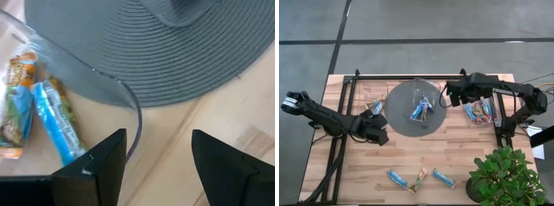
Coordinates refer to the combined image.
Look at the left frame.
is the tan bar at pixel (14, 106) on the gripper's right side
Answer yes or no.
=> no
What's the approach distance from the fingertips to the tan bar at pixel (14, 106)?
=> 11 cm
